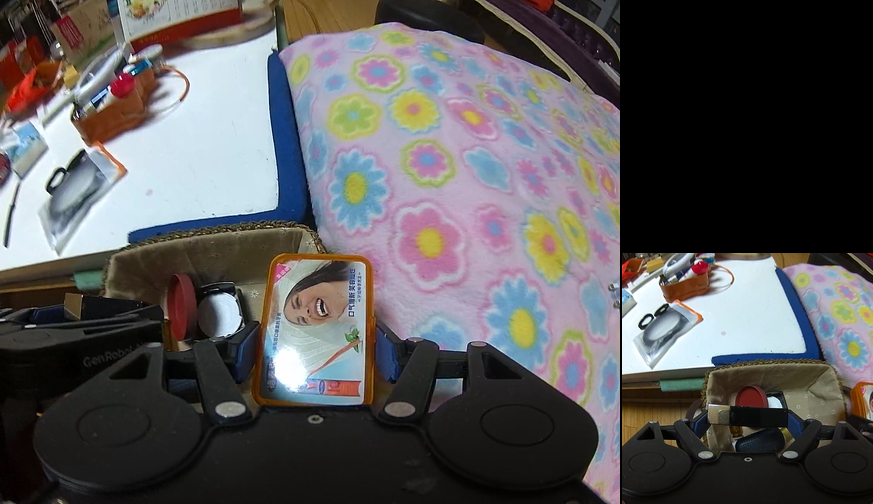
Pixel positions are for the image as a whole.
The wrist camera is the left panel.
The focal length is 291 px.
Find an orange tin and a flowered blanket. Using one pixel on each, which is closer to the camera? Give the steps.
Orange tin: at (314, 329), depth ≈ 12.3 cm
Flowered blanket: at (465, 175), depth ≈ 21.9 cm
Compare the depths: 12.3 < 21.9
Closer to the camera: orange tin
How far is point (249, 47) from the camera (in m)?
0.46
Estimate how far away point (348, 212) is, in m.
0.25
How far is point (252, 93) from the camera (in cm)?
39.1
